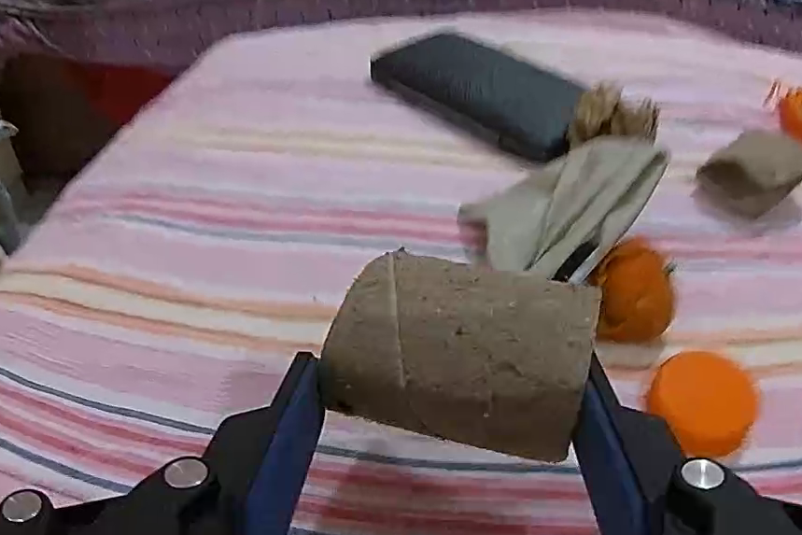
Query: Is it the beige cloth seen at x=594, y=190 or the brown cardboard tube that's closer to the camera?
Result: the brown cardboard tube
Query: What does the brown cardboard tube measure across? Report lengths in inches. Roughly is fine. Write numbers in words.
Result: two inches
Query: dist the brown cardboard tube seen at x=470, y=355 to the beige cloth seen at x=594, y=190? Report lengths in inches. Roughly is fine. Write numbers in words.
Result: five inches
